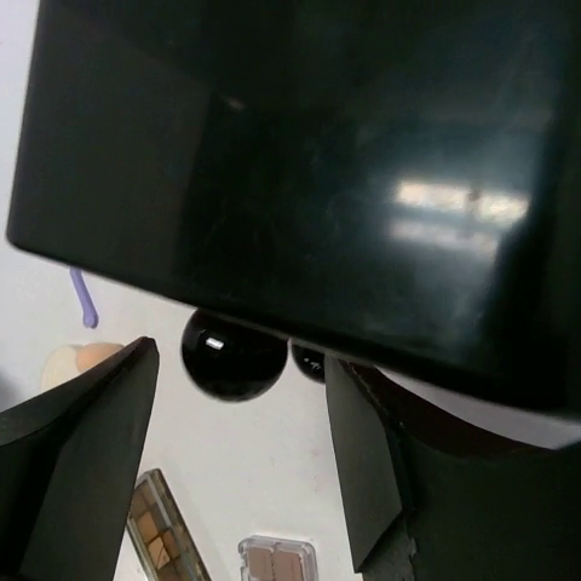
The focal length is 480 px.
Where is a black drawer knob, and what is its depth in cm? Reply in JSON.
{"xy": [233, 355], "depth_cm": 12.4}
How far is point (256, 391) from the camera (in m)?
0.129
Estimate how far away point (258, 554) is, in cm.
29.7
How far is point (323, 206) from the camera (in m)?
0.080
